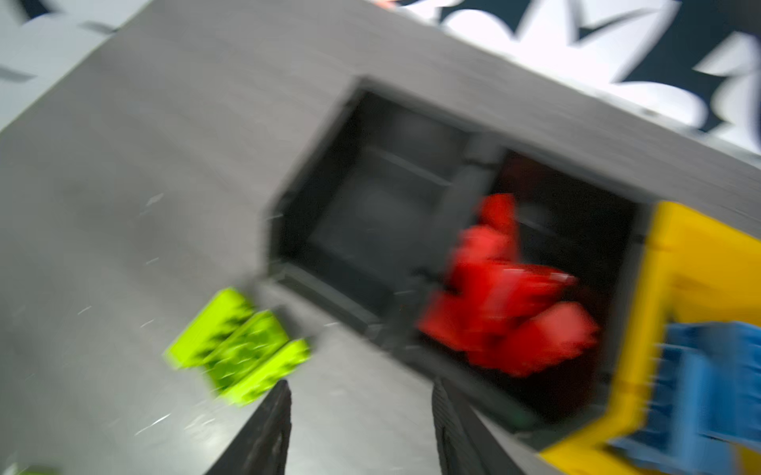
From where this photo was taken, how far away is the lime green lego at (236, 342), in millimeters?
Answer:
225 millimeters
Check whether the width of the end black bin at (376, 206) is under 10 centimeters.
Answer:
Nope
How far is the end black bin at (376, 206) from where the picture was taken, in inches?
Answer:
10.8 inches
